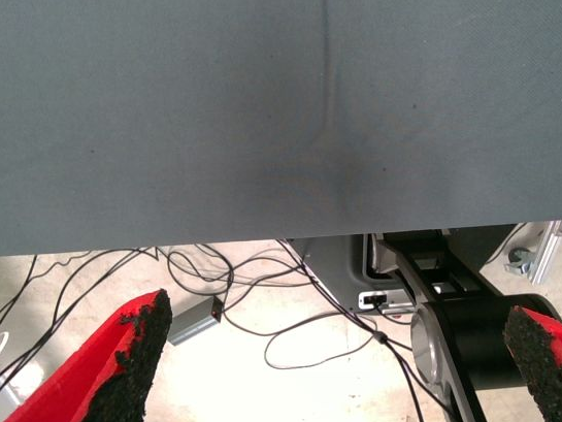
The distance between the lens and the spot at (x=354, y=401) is 169.5 cm.
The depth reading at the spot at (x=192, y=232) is 23.8 cm.
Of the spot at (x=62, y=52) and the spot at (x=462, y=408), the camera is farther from the spot at (x=462, y=408).
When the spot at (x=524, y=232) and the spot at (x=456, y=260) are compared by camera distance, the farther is the spot at (x=524, y=232).
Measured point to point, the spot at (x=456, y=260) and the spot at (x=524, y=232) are 64.5 cm apart.
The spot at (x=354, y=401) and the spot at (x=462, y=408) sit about 142.0 cm from each other.
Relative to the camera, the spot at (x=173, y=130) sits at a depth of 20.7 cm.
